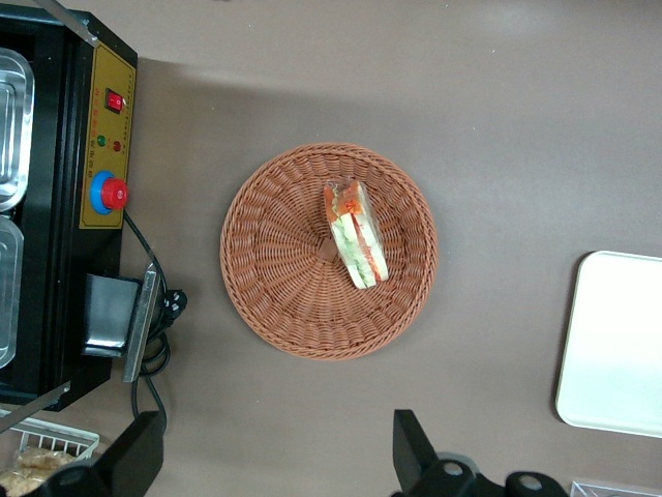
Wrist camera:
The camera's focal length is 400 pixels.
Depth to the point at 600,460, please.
about 59.7 cm
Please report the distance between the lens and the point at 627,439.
about 59.5 cm
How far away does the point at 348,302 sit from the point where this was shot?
about 57.4 cm
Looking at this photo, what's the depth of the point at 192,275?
about 59.0 cm
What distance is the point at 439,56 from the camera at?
about 57.0 cm
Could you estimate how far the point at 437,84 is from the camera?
about 57.2 cm
